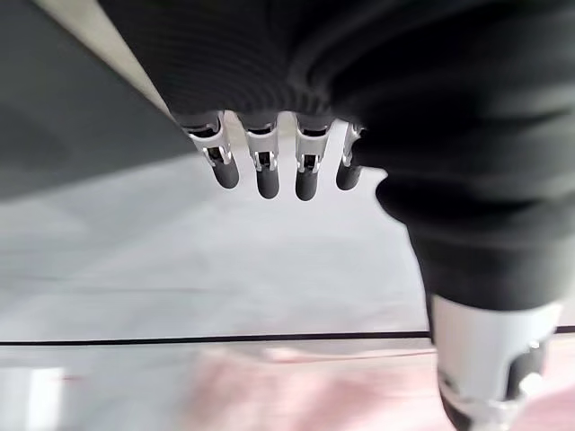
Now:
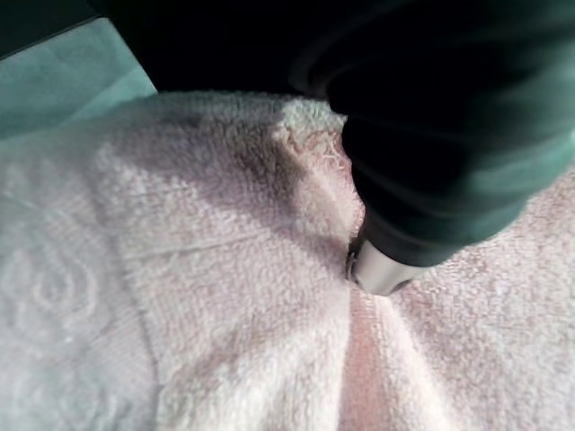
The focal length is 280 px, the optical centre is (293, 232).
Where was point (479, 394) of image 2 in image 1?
out of view
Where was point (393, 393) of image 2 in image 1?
out of view
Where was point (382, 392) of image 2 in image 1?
out of view
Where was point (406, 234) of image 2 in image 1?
on the gripper
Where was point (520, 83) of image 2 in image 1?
on the gripper
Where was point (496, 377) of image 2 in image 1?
out of view
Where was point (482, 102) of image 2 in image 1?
on the gripper
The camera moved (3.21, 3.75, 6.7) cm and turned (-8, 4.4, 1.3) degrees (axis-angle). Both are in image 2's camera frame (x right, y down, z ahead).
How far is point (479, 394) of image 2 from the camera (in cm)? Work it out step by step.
Same point in image 1: out of view, so can't triangulate
Depth: about 9.4 cm
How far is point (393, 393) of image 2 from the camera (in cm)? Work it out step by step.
Same point in image 1: out of view, so can't triangulate
Depth: about 9.0 cm
